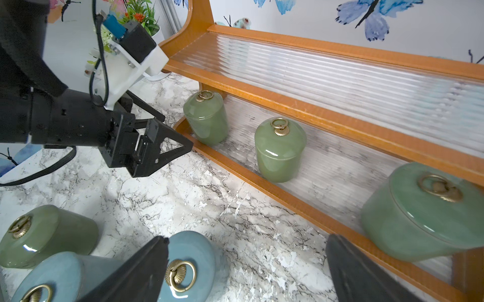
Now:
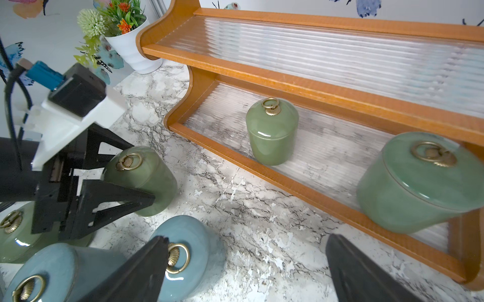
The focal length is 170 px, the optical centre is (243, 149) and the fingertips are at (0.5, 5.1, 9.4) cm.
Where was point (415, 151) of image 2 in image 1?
[422, 183]
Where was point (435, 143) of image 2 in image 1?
[442, 177]
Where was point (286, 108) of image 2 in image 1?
[295, 129]
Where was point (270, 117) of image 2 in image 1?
[279, 137]
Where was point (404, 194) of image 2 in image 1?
[409, 224]
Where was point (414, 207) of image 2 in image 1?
[419, 238]
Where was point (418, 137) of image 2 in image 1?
[425, 169]
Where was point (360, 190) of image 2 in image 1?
[365, 214]
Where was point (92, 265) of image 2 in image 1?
[97, 275]
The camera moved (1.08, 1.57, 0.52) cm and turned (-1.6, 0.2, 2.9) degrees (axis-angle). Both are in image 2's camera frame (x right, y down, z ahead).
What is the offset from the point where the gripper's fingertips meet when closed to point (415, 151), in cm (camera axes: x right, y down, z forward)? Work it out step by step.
In image 1: (422, 183)
Lens distortion: small, but non-square pixels can throw off triangulation
Estimated depth ≈ 16.1 cm
Right of the camera = (x - centre x) * depth / focal length = (415 - 243) * 16.1 / 170 = 16.3 cm
Down from the camera = (y - centre y) * depth / focal length = (151 - 149) * 16.1 / 170 = 0.2 cm
From the fingertips = (right, down, depth) - fingertips = (16.3, 0.2, 16.1) - (0.5, 5.1, 9.4) = (15.8, -4.9, 6.7) cm
Would closing now pinch that exact spot? no
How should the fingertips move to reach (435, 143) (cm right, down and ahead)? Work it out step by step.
In image 1: (442, 177)
Lens distortion: small, but non-square pixels can throw off triangulation
Estimated depth ≈ 15.8 cm
Right of the camera ≈ 18.0 cm
Down from the camera ≈ -0.6 cm
From the fingertips = (right, down, depth) - fingertips = (18.0, -0.6, 15.8) - (0.5, 5.1, 9.4) = (17.5, -5.7, 6.4) cm
Would closing now pinch that exact spot? no
